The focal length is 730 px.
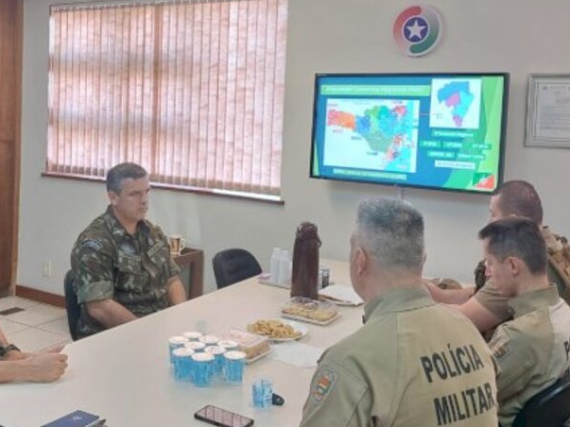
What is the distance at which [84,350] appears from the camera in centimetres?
251

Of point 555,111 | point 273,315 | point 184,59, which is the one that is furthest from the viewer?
point 184,59

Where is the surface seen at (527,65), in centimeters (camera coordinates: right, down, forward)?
(128, -78, 400)

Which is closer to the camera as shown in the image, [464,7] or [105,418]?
[105,418]

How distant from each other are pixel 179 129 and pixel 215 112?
1.16 ft

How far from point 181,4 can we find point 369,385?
4197 millimetres

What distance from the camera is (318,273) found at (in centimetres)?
347

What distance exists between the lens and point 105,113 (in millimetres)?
5633

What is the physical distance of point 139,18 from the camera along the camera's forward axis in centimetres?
538

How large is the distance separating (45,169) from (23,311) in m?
1.18

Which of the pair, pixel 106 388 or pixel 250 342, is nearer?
pixel 106 388

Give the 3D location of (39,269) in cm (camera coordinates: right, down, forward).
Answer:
(-207, 47, 606)

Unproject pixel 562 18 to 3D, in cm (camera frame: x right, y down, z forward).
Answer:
(141, -99, 389)

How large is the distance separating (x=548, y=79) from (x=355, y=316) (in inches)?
67.1

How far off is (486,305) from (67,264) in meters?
4.00

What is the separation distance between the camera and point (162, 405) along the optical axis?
2.09 m

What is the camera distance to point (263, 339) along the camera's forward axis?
2.62 metres

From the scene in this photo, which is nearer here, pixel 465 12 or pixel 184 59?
pixel 465 12

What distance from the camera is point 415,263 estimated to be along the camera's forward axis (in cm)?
169

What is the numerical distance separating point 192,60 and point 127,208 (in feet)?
6.77

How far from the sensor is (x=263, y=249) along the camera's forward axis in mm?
4932

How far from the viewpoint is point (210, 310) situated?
3.15 meters

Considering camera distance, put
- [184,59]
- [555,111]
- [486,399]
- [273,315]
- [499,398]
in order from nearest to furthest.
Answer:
[486,399], [499,398], [273,315], [555,111], [184,59]
